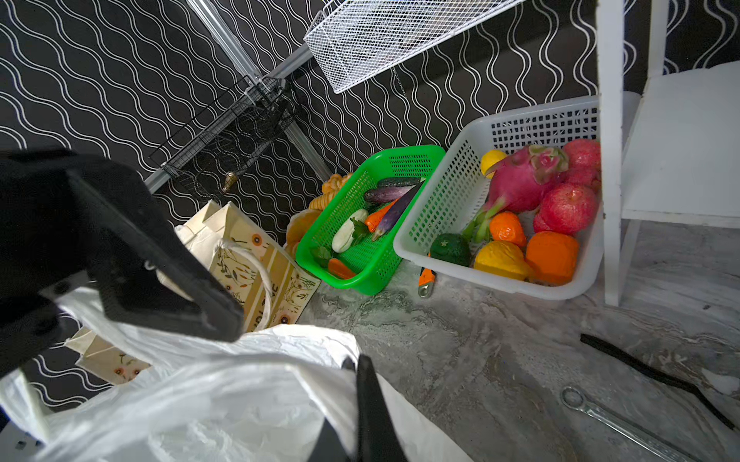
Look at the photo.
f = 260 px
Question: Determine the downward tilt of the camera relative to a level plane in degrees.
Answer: 36°

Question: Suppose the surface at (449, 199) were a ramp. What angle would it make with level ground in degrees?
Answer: 76°

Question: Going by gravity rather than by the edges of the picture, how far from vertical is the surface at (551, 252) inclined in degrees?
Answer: 69°

